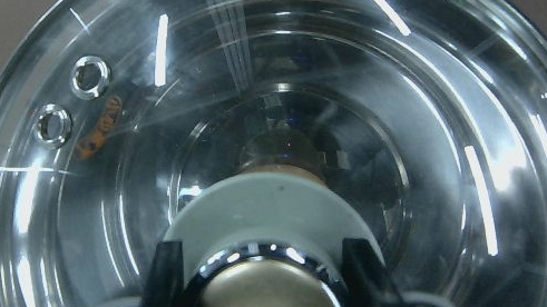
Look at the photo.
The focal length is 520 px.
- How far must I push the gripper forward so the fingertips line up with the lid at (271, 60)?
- Approximately 3.8 in.
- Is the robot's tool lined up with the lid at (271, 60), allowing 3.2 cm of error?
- No
